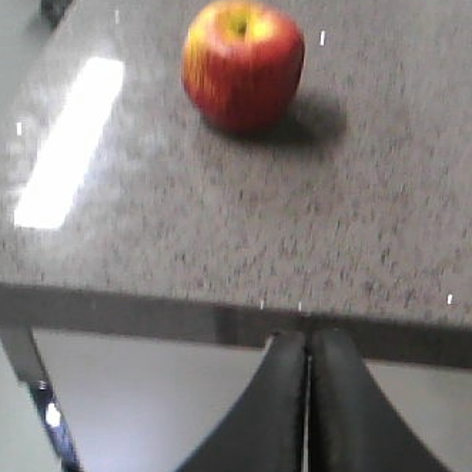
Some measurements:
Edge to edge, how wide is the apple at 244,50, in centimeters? I'd put it at 7 cm.
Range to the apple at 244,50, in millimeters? Depth: 387 mm.
